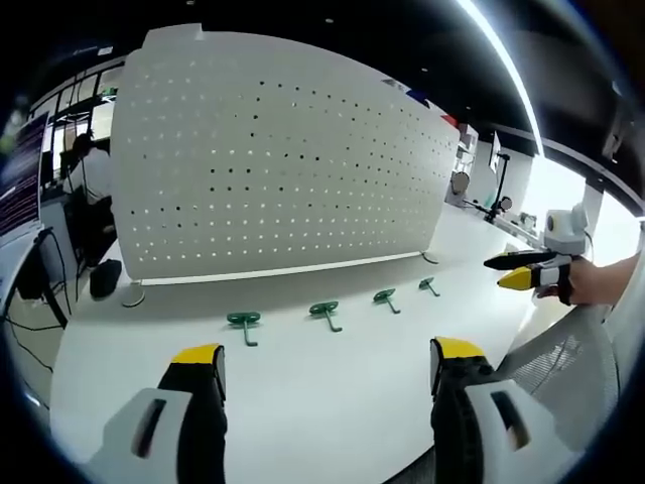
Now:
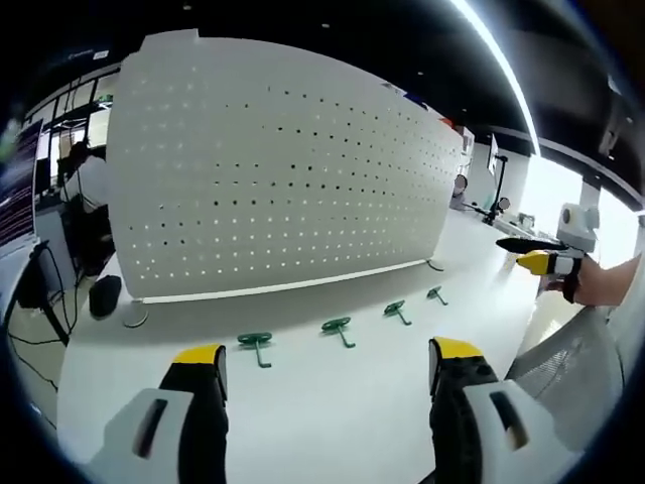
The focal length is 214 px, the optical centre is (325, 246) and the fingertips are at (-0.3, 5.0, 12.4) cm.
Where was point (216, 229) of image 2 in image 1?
[211, 214]
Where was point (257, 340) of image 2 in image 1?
[246, 320]
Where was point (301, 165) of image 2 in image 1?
[297, 155]
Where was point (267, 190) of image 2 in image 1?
[261, 178]
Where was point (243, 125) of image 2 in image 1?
[242, 116]
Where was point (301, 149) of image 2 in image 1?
[298, 140]
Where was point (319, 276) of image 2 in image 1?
[311, 263]
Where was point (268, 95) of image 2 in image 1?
[269, 89]
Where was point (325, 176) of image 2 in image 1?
[320, 167]
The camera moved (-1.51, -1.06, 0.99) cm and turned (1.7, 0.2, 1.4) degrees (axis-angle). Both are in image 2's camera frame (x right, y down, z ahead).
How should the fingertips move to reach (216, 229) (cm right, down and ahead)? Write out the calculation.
Same point in image 1: (211, 214)
Lens distortion: too large to triangulate
Depth ≈ 26.4 cm
Right of the camera ≈ -15.0 cm
Down from the camera ≈ -2.4 cm
Offset = (right, down, depth) − fingertips = (-15.0, -2.4, 26.4) − (-0.3, 5.0, 12.4) = (-14.7, -7.4, 14.0) cm
Between the fingers? no
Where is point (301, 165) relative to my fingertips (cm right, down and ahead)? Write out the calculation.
Same point in image 1: (297, 155)
Lens distortion: small
Corrected for the turn = (297, 155) rotated by (-1.7, -0.2, -1.4) degrees = (294, 163)
Parallax in x = 294 − 301 = -7 px, too small to triangulate
Depth ≈ 28.4 cm
Right of the camera ≈ -3.4 cm
Down from the camera ≈ -11.4 cm
Offset = (right, down, depth) − fingertips = (-3.4, -11.4, 28.4) − (-0.3, 5.0, 12.4) = (-3.1, -16.4, 16.0) cm
Between the fingers? no
